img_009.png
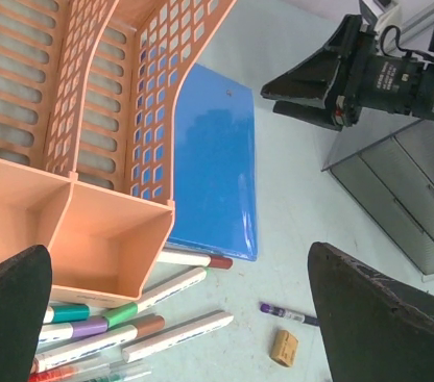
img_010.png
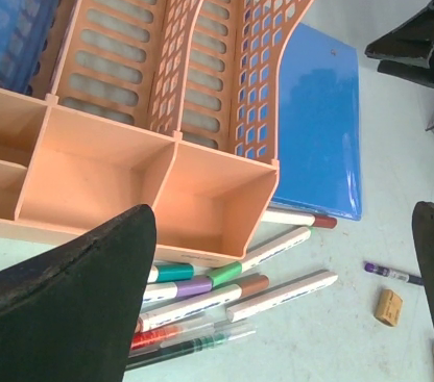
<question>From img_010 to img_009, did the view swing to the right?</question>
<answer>Yes.</answer>
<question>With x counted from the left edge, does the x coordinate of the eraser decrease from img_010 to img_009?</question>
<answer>Yes.</answer>
